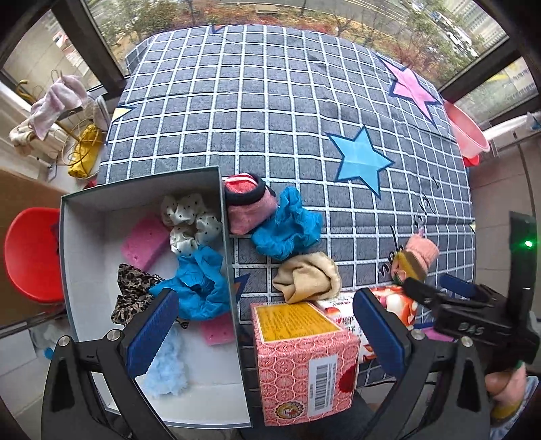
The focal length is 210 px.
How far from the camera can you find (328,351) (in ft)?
0.413

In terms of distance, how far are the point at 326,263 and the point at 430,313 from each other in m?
0.295

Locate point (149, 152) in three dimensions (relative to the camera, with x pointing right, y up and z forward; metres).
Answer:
(-0.179, 0.121, 0.270)

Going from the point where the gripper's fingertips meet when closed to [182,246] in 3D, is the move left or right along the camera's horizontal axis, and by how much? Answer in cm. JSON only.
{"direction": "left", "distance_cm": 9.5}

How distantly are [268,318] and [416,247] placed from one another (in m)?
0.260

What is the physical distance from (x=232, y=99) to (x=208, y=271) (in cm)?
27.1

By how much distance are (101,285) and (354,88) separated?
566 mm

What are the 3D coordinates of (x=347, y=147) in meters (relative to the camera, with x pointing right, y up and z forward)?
(0.136, 0.140, 0.307)

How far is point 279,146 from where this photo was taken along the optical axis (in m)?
0.293

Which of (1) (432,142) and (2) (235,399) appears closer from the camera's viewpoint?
(2) (235,399)

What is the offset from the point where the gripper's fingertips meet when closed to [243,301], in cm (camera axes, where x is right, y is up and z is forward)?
(-3.0, -6.0, 14.0)

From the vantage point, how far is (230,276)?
186mm

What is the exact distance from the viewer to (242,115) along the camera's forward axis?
289 mm

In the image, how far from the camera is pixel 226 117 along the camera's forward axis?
286 mm

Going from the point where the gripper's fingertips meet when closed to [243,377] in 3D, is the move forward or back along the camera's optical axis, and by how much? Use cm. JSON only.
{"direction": "forward", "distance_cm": 3.7}

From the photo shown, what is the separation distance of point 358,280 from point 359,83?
39.3 cm

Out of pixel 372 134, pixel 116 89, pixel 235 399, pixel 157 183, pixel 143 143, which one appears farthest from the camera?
pixel 116 89

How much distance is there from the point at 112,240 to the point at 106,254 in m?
0.025

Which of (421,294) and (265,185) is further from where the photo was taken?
(265,185)

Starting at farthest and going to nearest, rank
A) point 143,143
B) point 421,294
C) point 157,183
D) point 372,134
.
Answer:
1. point 372,134
2. point 143,143
3. point 157,183
4. point 421,294

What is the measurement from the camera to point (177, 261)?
0.853 feet

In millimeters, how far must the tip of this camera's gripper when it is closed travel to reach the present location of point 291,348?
53

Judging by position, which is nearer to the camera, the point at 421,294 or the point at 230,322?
the point at 421,294

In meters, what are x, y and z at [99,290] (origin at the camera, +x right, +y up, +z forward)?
(-0.238, -0.085, 0.220)

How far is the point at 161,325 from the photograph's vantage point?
8.7 cm

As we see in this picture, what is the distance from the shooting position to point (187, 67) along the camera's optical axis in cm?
28.4

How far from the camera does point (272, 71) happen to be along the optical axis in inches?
11.93
